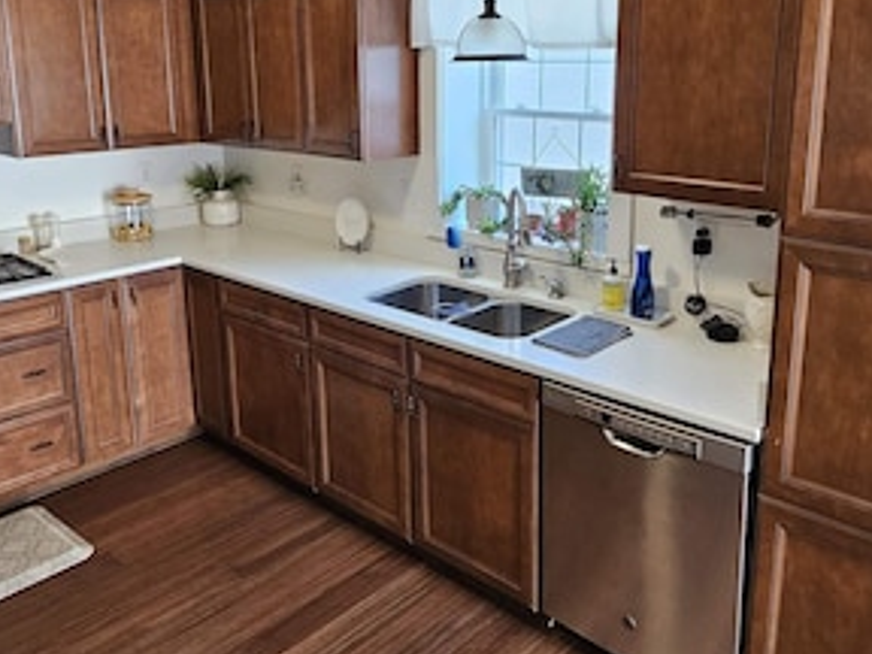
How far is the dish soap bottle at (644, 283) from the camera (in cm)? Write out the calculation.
Endpoints: (642, 246), (642, 320)
Physical size ≈ 24.5 cm
Size in the image = 320 - 246 = 74 px
Focal length ≈ 830 px
Distance from the camera = focal length * physical size / size in the image = 830 * 24.5 / 74 = 274.8 cm
